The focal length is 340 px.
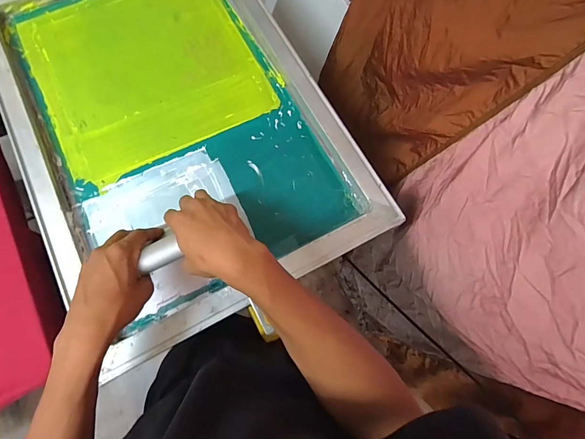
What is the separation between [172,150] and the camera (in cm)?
51.9

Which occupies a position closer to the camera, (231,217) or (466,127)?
(231,217)

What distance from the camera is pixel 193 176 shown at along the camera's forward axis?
0.51 m

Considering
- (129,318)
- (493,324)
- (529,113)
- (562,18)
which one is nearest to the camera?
(129,318)

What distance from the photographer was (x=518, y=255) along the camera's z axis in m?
0.49

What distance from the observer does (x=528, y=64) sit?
0.42 meters

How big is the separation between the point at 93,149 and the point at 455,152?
56.8cm

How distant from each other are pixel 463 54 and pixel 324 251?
32.6 centimetres

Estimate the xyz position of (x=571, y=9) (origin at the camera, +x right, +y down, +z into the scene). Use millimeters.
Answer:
(274, -210, 364)

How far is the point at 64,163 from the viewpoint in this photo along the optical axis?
480 millimetres

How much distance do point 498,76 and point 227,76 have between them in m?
0.40

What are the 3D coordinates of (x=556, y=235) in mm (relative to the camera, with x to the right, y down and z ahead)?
(299, 16, 436)

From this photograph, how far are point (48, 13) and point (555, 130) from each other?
792 millimetres

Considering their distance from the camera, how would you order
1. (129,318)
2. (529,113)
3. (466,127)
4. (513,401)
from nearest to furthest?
(129,318), (529,113), (466,127), (513,401)

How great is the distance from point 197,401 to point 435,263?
0.50 meters

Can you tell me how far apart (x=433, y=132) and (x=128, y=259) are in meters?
0.51

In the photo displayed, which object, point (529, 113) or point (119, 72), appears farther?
point (119, 72)

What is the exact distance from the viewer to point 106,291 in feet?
1.05

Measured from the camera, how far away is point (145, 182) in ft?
1.62

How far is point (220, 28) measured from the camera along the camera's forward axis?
1.944 ft

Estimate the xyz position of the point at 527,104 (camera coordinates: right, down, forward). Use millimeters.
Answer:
(272, -136, 430)

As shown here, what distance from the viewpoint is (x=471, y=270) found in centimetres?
59.1

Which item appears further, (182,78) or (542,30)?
(182,78)
